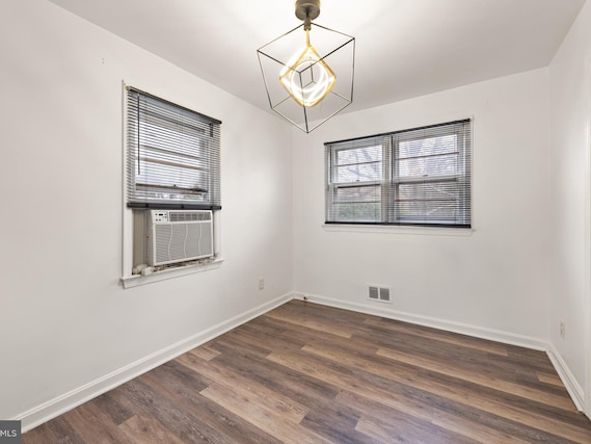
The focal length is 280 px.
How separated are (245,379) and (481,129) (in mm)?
3025

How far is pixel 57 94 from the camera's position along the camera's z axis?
1622 mm

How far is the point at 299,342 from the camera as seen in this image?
262cm

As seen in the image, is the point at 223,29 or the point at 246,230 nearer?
the point at 223,29

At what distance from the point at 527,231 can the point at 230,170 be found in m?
2.81

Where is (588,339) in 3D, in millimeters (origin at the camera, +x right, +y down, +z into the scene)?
(1690, 680, 1717)

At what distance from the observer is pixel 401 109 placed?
3.16 m

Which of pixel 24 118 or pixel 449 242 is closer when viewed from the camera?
pixel 24 118

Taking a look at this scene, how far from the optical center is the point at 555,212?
93.4 inches

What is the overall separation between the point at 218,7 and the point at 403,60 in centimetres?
150

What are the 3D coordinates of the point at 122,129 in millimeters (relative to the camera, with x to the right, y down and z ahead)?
(-1248, -663, 1946)

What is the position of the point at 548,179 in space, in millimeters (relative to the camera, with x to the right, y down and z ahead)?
(2141, -362, 2498)

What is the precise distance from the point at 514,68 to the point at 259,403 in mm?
3326

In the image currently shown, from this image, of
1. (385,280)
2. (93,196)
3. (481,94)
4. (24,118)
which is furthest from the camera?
(385,280)

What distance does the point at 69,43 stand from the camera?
5.47ft

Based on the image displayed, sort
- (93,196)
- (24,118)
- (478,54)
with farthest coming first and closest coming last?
(478,54), (93,196), (24,118)

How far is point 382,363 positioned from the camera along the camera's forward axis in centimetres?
229

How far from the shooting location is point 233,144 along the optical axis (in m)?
2.91

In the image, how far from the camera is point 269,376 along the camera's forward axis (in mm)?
2069

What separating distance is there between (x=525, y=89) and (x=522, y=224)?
3.86 feet

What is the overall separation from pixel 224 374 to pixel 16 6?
261 cm

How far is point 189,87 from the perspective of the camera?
244 cm

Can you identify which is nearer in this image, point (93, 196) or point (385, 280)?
point (93, 196)
